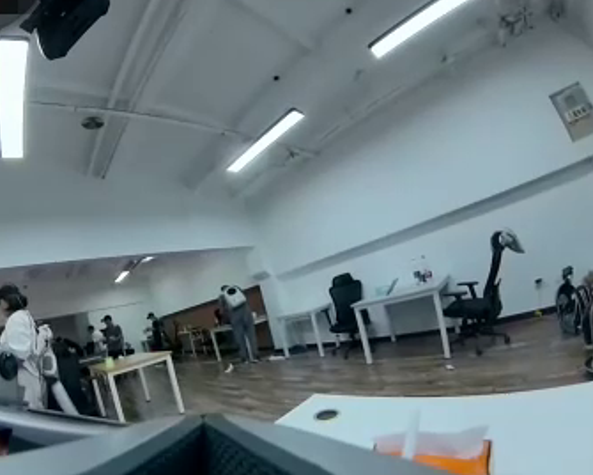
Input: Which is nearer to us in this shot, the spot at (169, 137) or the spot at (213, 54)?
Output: spot at (213, 54)
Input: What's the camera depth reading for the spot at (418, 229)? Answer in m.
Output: 3.74
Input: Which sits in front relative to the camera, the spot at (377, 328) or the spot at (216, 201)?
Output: spot at (377, 328)
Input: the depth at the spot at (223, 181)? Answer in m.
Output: 4.81
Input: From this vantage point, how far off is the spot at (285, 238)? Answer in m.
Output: 4.88
